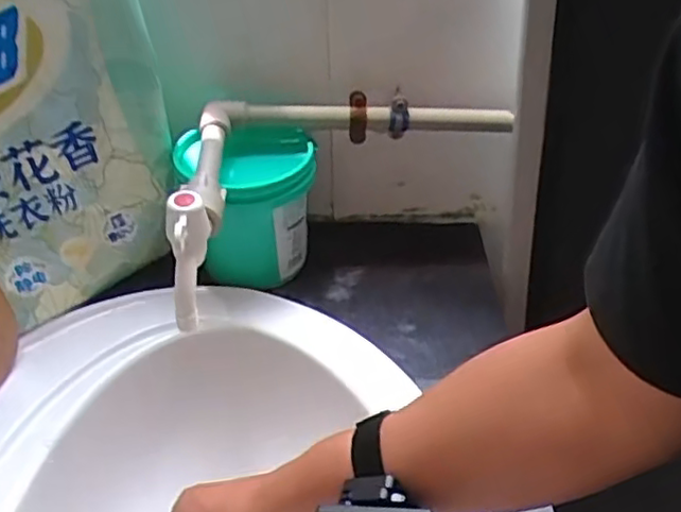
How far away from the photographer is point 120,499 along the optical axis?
22.78 inches

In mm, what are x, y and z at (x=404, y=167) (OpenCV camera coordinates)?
(67, -92, 736)

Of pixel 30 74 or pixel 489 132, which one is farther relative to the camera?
pixel 489 132

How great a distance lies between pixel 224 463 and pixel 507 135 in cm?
40.0

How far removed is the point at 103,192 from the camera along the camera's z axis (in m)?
0.63

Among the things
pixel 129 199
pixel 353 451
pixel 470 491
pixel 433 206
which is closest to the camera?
pixel 470 491

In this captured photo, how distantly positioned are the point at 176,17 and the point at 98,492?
0.44 m

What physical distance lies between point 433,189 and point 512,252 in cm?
11.7

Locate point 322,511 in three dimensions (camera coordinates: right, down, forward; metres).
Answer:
(-0.010, 0.147, 0.408)

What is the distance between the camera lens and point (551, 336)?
0.39 metres

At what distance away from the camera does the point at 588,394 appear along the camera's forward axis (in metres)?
0.36

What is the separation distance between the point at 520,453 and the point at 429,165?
16.09 inches

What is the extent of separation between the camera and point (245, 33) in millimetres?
752

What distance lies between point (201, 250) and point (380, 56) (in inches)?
12.26

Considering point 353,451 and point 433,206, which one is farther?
point 433,206

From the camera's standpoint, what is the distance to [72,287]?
0.64m

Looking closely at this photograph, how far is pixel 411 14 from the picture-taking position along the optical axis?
67.8cm

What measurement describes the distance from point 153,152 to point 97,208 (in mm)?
80

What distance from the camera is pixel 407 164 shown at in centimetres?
73.2

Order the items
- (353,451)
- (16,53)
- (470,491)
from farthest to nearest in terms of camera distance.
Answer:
(16,53) > (353,451) > (470,491)

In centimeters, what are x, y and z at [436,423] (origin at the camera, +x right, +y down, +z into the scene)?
(5.6, 9.7, 41.0)

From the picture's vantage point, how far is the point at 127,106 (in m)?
0.62

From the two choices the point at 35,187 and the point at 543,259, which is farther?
the point at 543,259
